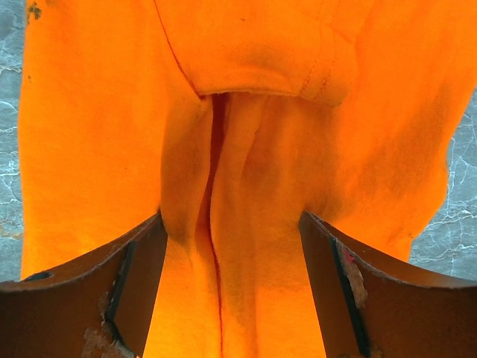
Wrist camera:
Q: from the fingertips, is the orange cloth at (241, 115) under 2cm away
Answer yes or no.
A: No
